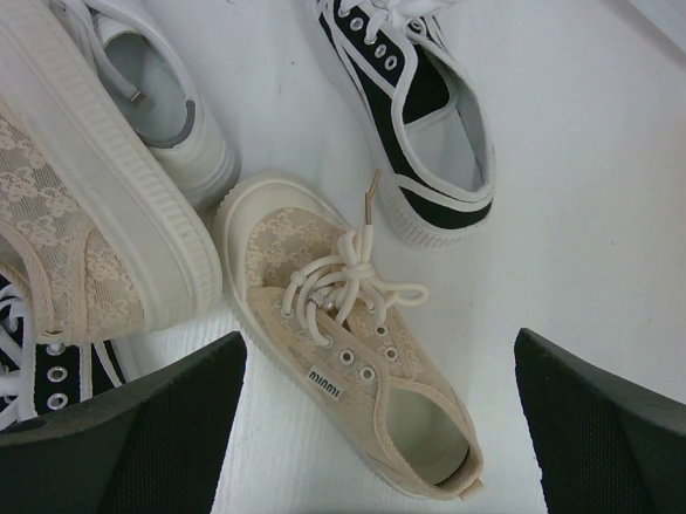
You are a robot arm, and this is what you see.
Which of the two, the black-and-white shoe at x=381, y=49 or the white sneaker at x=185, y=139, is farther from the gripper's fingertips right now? the black-and-white shoe
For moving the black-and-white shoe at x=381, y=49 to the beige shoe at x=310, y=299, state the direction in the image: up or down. down
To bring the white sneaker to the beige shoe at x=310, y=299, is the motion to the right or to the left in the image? right
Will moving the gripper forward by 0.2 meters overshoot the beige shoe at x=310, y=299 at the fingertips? yes
